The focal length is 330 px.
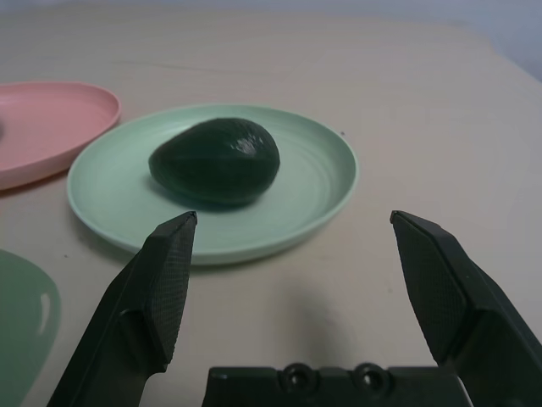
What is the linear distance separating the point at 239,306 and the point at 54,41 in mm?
646

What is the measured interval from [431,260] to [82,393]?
0.091m

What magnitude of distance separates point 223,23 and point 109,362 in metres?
0.756

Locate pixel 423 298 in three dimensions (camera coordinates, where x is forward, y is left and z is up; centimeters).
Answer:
(10.0, -4.8, -2.9)

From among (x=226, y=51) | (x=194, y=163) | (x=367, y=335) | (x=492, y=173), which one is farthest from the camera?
(x=226, y=51)

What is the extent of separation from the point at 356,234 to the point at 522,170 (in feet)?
0.532

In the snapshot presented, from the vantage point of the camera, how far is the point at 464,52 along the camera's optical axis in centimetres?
52.8

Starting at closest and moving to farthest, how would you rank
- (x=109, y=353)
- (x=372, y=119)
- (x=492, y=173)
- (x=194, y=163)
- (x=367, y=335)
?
(x=109, y=353) → (x=367, y=335) → (x=194, y=163) → (x=492, y=173) → (x=372, y=119)

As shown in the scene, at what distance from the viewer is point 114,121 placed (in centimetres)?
27.1

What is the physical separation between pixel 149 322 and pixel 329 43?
0.591m

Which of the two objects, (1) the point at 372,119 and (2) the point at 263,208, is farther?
(1) the point at 372,119

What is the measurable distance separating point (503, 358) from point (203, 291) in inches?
5.00

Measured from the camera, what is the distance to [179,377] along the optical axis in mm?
134

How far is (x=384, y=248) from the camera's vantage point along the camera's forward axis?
0.626ft

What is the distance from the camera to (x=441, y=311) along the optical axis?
0.089 meters

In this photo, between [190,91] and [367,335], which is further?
[190,91]

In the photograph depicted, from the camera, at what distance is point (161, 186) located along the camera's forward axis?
9.03 inches

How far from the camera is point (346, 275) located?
176 millimetres

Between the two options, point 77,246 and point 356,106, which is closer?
point 77,246

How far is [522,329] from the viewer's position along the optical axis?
70 mm

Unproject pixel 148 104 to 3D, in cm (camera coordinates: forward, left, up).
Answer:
(35.8, 12.7, 10.6)

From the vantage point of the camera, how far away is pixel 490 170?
257 millimetres

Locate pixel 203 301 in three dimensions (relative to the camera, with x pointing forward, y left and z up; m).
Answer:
(0.162, 0.031, -0.048)
